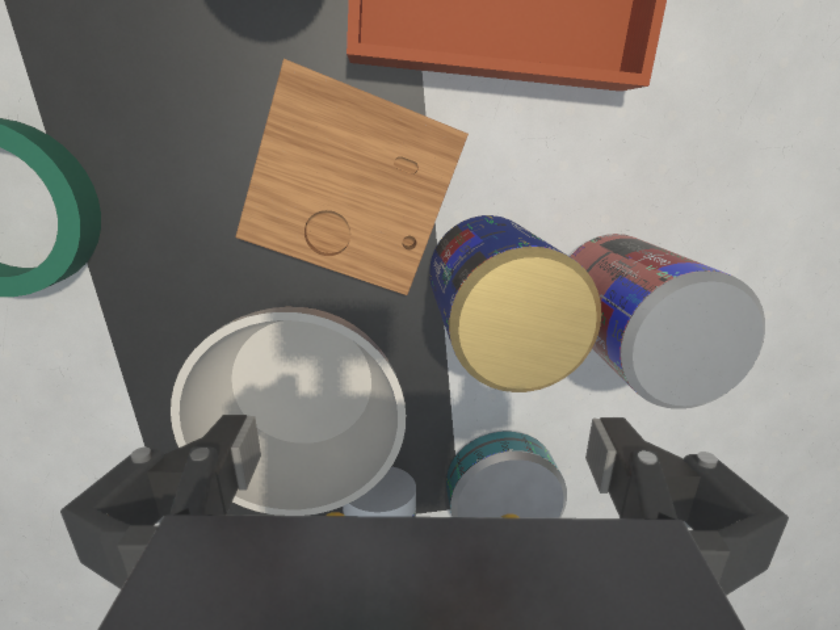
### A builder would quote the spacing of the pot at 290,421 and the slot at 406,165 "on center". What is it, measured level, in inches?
6 in.

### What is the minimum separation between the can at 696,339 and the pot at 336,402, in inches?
4 in.

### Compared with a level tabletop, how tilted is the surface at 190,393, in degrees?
79 deg.

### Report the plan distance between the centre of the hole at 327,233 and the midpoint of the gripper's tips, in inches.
2 in.

